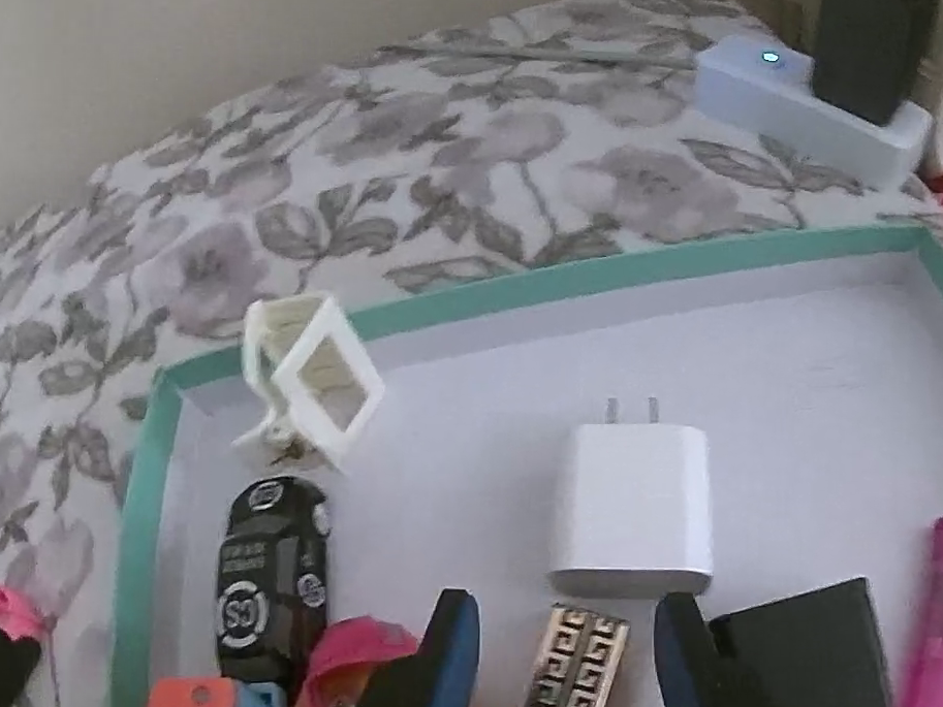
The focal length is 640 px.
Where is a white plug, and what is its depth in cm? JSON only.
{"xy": [631, 513], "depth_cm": 16.1}
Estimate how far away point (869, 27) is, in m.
0.196
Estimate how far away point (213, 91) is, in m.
0.394
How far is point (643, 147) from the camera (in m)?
0.280
